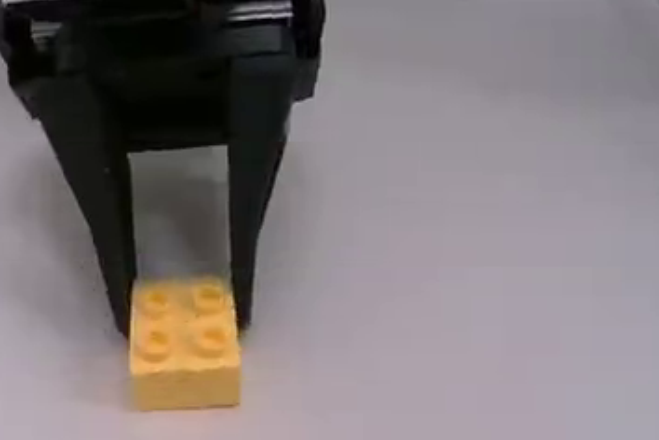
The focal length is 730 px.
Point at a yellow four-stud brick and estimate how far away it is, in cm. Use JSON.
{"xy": [187, 373], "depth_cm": 21.2}
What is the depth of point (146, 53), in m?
0.212
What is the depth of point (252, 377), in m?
0.234
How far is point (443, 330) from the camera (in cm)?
24.9
